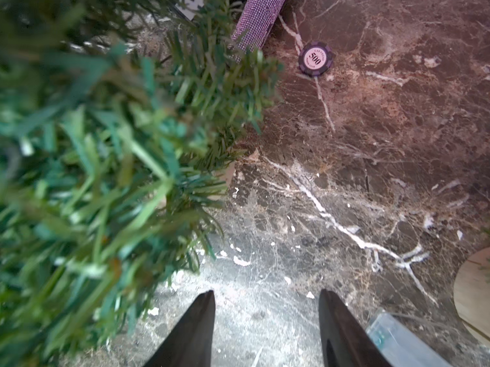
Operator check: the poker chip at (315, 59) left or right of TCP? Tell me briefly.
Hmm, right.
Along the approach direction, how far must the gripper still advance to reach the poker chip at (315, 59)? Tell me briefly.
Close to 23.8 cm.
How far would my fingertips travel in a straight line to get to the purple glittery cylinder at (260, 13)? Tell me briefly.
28.5 cm in a straight line.
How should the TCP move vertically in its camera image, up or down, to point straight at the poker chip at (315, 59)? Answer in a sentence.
Move up in the image.
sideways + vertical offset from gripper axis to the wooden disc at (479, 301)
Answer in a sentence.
In the gripper's own frame, pointing the fingers straight at the wooden disc at (479, 301) calls for a shift of 18.6 cm to the right and 8.2 cm down.
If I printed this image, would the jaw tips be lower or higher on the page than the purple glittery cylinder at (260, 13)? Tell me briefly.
In the image, the jaw tips appear lower than the purple glittery cylinder at (260, 13).
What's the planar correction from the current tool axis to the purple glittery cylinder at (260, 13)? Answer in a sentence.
Move the gripper 0.6 cm to the left and 13.9 cm up.
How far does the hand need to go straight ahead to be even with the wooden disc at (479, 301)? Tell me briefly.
6.3 cm more.
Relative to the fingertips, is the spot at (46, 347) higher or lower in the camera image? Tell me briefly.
The spot at (46, 347) is lower in the camera image.
